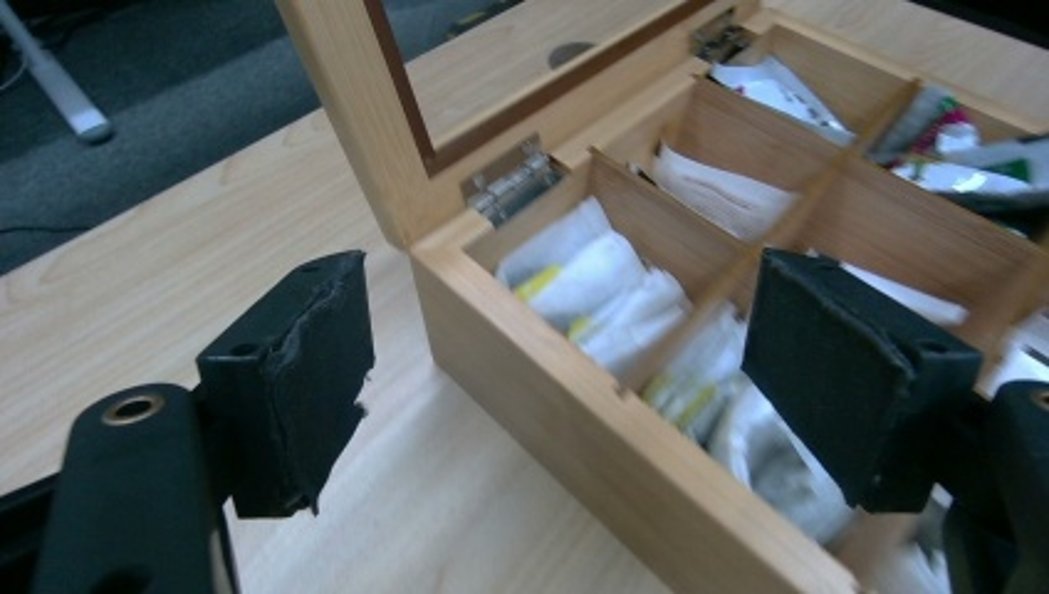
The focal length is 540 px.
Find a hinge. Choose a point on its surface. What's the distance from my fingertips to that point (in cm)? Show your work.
Where the fingertips would meet: pixel (572, 306), depth: about 11.2 cm
Hinge: pixel (515, 179), depth: about 19.3 cm
Ahead = object depth - fingertip depth = 19.3 - 11.2 = 8.1 cm
Right of the fingertips: about -1.3 cm
Down from the fingertips: about -4.4 cm
Straight-line distance = sqrt(ahead^2 + right^2 + down^2) = sqrt(8.1^2 + (-1.3)^2 + (-4.4)^2) = 9.3 cm
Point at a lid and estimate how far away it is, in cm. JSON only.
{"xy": [540, 60], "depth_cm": 36.8}
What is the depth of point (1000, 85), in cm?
36.4
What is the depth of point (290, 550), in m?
0.188
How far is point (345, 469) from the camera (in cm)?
20.5
